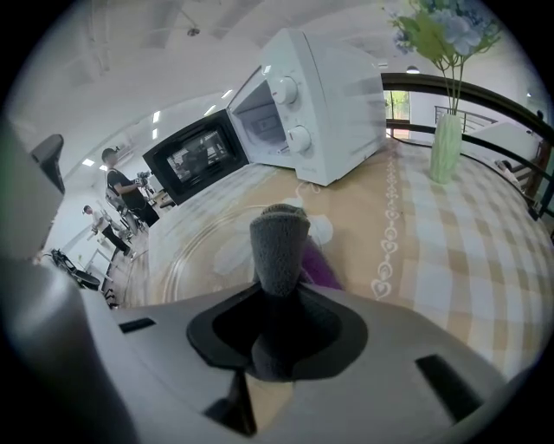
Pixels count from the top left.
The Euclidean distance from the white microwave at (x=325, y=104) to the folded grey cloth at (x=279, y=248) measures 0.20 m.
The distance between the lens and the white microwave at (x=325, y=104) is 0.14 m.
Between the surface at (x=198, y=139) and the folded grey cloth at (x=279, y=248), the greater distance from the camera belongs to the surface at (x=198, y=139).
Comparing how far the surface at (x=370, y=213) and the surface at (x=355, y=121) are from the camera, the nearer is the surface at (x=370, y=213).
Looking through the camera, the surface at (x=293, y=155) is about 0.23 m away.
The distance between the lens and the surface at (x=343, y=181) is 0.23 m.
